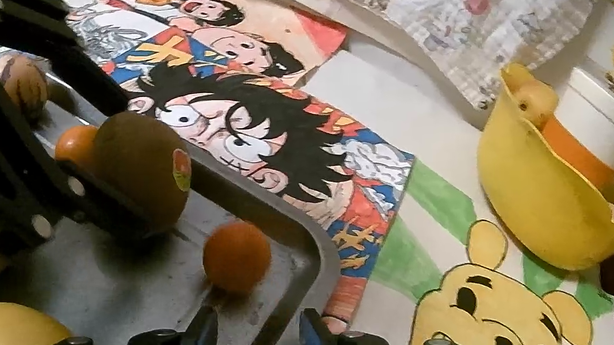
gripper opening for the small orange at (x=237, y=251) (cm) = 3.1
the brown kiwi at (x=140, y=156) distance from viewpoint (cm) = 18.1
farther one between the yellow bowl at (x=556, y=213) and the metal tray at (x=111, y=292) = yellow bowl
